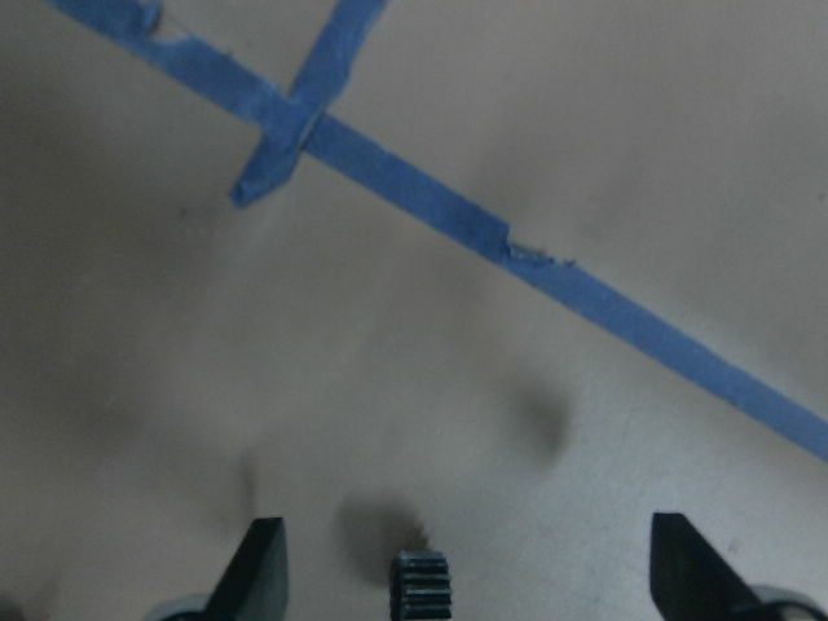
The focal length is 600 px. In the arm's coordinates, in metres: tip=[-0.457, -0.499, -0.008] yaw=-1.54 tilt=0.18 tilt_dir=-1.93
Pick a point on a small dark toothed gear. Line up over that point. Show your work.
Small dark toothed gear: at (421, 581)
Going straight down, the gripper lands at: (462, 524)
Gap right in the image ≈ -0.013 m
Gap up in the image ≈ -0.008 m
Image right, in the arm's axes = (cos(yaw), sin(yaw)) = (cos(-1.54), sin(-1.54)) = (0.031, -1.000)
Image up, in the arm's axes = (-sin(yaw), cos(yaw)) = (1.000, 0.031)
Move = gap right × image right + gap up × image up = -0.013 × (0.031, -1.000) + (-0.008) × (1.000, 0.031) = (-0.008, 0.013) m
Target = tip + move = (-0.457, -0.499) + (-0.008, 0.013) = (-0.465, -0.486) m
Length of the move = √((-0.008)² + 0.013²) = 0.015 m
Already lined up (within 0.02 m)? 0.015 < 0.02, so yes
